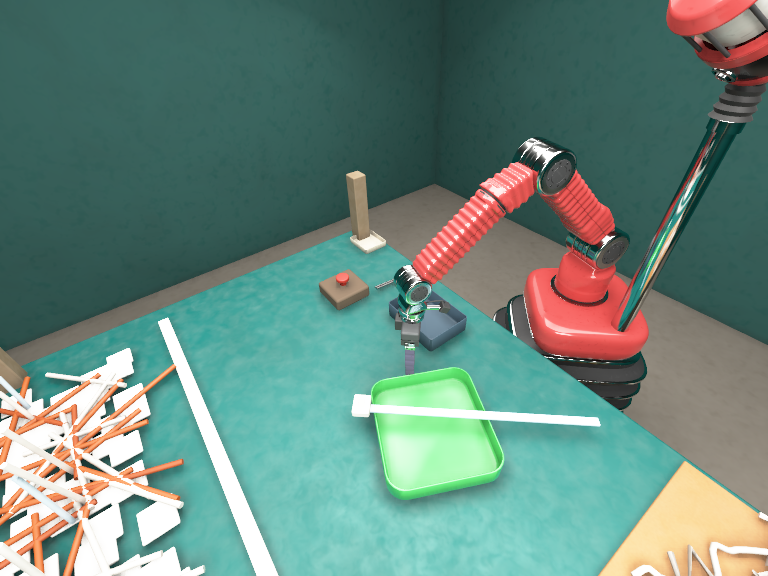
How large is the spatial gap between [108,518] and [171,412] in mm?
273

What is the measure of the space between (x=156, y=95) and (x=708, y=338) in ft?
11.044

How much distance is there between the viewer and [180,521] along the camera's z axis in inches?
32.69

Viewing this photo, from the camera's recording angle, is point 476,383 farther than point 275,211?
No

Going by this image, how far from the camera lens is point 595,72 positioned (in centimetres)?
220.1

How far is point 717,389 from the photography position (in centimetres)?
187.5

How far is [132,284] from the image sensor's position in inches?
98.67

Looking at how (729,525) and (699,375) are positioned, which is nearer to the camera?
(729,525)

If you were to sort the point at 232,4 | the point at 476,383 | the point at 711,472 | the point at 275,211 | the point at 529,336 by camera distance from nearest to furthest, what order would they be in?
the point at 476,383 → the point at 529,336 → the point at 711,472 → the point at 232,4 → the point at 275,211

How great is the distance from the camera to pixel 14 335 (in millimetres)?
2248

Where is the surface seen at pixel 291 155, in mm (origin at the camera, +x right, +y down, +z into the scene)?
(-667, -956, 2714)

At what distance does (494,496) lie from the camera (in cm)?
85.6

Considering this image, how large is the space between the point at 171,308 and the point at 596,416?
142.5 centimetres

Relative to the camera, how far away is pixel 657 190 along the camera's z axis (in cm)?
219.4

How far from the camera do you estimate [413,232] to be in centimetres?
308.8

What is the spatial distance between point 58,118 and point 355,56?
1787 mm

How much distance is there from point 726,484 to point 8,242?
359.9 cm

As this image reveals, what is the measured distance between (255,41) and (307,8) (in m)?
0.393

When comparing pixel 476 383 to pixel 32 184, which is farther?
pixel 32 184

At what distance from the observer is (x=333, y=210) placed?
318.4cm

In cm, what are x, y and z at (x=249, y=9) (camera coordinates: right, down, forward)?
(-76.1, -157.5, 212.8)

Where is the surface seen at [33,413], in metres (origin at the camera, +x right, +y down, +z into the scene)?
(-0.978, 0.350, 1.050)

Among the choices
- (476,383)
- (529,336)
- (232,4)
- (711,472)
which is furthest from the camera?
(232,4)
